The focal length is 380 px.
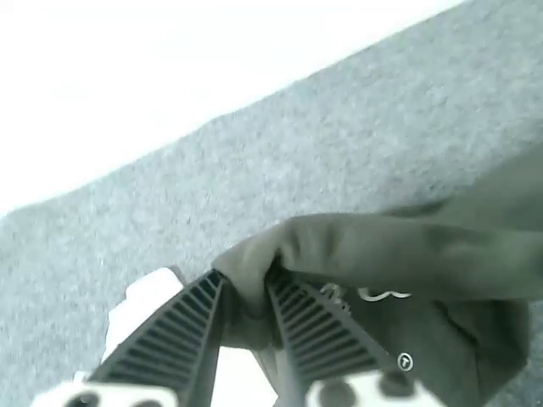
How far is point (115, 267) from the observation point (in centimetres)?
36.2

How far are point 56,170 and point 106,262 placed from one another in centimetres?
11.5

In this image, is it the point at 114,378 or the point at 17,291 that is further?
the point at 17,291

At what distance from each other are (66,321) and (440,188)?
348mm

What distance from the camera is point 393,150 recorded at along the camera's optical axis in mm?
328

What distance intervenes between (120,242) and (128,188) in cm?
5.3

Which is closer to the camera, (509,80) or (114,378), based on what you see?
(114,378)

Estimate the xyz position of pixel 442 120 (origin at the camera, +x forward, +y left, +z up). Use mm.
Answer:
(326, -149, 67)

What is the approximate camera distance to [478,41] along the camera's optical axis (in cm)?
34.0

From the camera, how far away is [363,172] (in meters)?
0.328

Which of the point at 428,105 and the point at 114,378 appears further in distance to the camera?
the point at 428,105

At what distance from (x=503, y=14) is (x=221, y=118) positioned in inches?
10.64

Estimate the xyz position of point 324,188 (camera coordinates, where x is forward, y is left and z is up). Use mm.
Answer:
(332, -51, 10)

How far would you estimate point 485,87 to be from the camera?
0.326 meters

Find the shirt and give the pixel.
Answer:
(407,246)

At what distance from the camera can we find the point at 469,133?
0.318m

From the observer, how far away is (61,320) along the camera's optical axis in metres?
0.359

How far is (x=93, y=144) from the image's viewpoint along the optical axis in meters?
0.397
